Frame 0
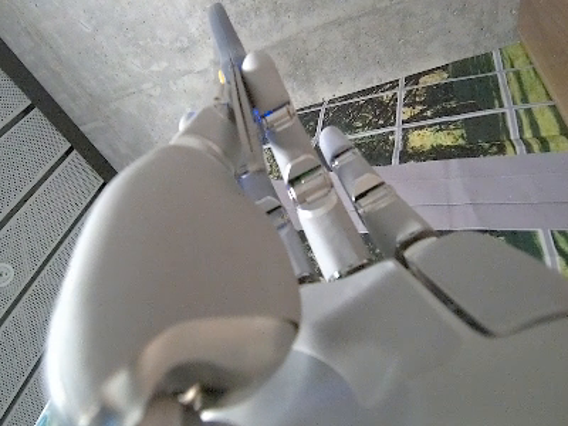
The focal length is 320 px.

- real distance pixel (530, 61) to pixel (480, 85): 0.102 metres.
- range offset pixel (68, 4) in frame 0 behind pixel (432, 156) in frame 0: 0.307 metres.
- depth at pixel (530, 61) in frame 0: 0.698 metres.
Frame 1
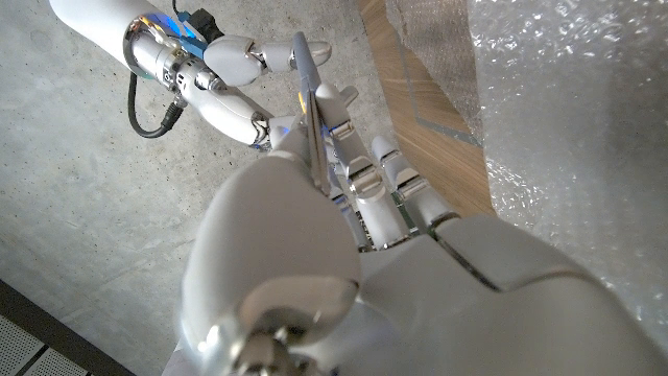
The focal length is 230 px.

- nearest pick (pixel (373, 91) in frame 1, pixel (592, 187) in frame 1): Pixel (592, 187) in frame 1.
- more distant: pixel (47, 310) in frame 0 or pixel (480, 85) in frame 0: Pixel (47, 310) in frame 0.
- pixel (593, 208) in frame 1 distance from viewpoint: 0.173 metres.
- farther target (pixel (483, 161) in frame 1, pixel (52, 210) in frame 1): Pixel (52, 210) in frame 1.
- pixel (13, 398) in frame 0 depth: 1.012 metres.
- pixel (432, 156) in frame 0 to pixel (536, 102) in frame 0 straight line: 0.206 metres.
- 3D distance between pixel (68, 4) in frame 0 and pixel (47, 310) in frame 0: 0.979 metres.
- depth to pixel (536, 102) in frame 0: 0.625 metres.
